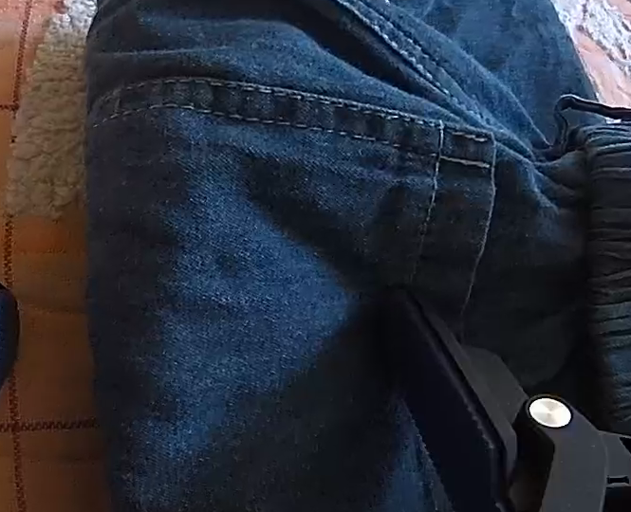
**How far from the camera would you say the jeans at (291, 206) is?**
10.2 cm

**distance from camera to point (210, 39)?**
10.3 cm

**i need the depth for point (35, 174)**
12.4 cm

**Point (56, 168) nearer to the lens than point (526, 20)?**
yes

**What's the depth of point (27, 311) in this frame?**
11.4 cm

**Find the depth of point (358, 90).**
10.8 cm

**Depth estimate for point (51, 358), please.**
11.3 cm

